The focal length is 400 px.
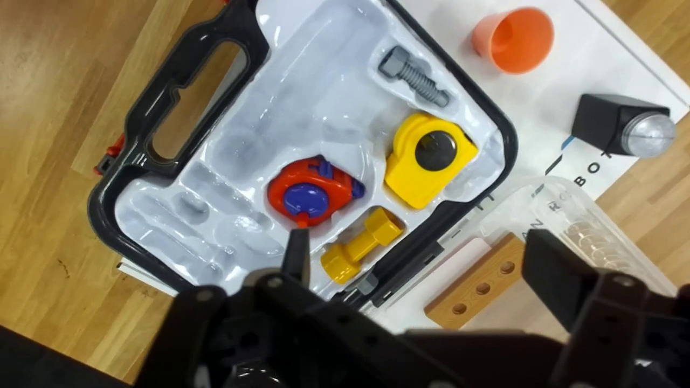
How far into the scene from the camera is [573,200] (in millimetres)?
324

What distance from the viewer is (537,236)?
150 mm

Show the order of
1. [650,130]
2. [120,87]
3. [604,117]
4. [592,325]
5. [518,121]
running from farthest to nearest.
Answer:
[120,87]
[518,121]
[604,117]
[650,130]
[592,325]

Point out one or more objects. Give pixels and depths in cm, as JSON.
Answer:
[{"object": "case", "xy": [99, 207], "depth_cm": 30.6}, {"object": "wooden block", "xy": [477, 282], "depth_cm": 36.1}]

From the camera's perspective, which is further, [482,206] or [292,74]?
[482,206]

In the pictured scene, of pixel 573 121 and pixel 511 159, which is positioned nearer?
pixel 511 159

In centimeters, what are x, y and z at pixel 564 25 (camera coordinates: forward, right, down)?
(30.0, 16.6, -12.9)

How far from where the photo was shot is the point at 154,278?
1.212 ft

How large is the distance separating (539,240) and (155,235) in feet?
0.925

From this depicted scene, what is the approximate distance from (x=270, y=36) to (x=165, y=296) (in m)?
0.408

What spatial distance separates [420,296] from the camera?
0.375 m

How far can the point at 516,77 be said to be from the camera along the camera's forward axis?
1.022ft

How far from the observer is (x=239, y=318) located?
0.110 metres

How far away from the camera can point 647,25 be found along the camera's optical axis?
1.290 ft

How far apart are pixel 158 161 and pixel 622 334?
0.960 feet

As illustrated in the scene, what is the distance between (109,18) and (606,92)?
1.500ft

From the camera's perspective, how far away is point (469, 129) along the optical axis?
0.893ft

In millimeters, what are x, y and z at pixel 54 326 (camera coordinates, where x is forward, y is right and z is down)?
(537, -394, 177)
